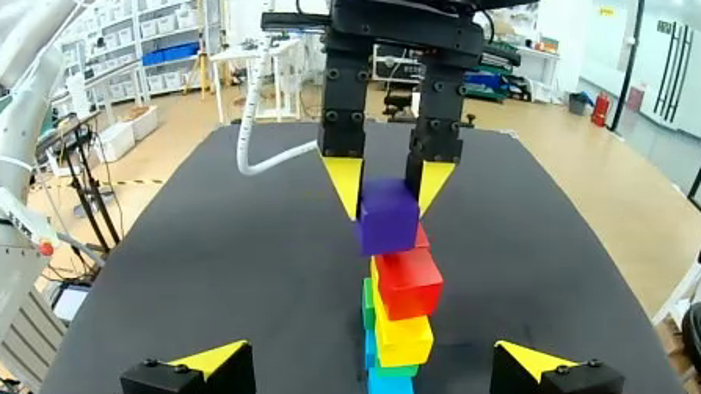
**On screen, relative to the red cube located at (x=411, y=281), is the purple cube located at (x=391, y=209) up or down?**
up

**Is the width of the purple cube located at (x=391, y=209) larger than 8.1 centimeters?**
No.

